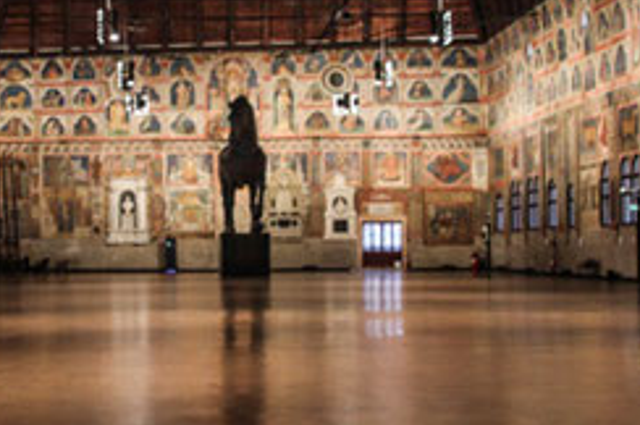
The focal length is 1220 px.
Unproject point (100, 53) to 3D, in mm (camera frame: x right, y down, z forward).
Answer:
(-10728, -7772, 58710)

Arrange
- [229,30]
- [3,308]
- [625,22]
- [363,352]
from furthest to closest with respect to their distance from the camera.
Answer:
[229,30] → [625,22] → [3,308] → [363,352]

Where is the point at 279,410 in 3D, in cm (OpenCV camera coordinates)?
(-31, 148, 919)

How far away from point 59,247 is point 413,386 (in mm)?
49135

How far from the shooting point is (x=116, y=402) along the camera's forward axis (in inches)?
380

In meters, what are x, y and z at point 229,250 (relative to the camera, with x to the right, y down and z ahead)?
(-3.26, 1.35, 43.55)

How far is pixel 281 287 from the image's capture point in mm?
35786

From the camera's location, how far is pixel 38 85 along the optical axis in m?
58.6

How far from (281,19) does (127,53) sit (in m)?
7.68

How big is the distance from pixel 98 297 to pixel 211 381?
18739 millimetres

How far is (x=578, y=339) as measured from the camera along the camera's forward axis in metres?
16.0

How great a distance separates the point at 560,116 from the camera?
47.2 meters

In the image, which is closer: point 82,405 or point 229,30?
point 82,405

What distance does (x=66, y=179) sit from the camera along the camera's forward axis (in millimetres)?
58260

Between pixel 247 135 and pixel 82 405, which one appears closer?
pixel 82 405

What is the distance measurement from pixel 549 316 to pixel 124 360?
400 inches

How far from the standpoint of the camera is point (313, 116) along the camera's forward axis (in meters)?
59.4

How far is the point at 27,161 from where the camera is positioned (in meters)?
58.3

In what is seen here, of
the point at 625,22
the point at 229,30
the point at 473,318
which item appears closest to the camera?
the point at 473,318

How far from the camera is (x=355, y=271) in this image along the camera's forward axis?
57.2 m

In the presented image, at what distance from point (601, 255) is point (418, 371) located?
31501 millimetres

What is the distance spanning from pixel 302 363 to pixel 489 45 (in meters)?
47.2
